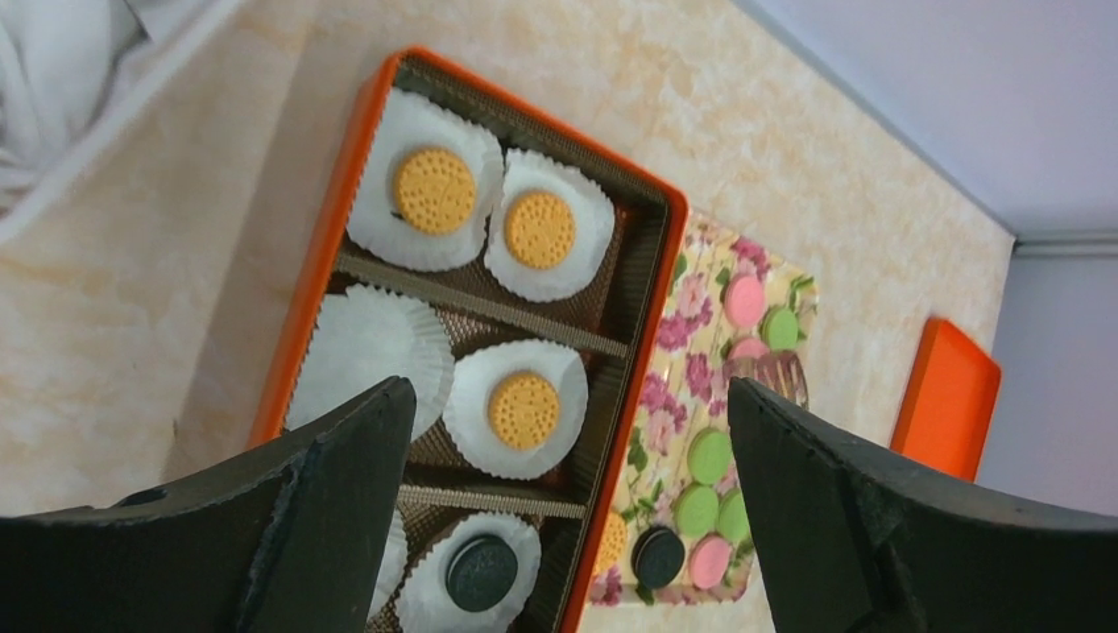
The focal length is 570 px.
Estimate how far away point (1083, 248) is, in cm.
76.8
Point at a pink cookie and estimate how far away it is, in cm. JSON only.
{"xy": [712, 553], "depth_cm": 47.9}
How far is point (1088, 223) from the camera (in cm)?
73.7
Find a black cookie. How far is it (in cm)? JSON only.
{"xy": [483, 561], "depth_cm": 35.3}
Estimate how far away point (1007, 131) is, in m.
0.570
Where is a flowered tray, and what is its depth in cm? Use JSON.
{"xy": [680, 409], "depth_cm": 45.1}
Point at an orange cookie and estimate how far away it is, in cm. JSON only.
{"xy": [433, 187], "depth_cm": 31.8}
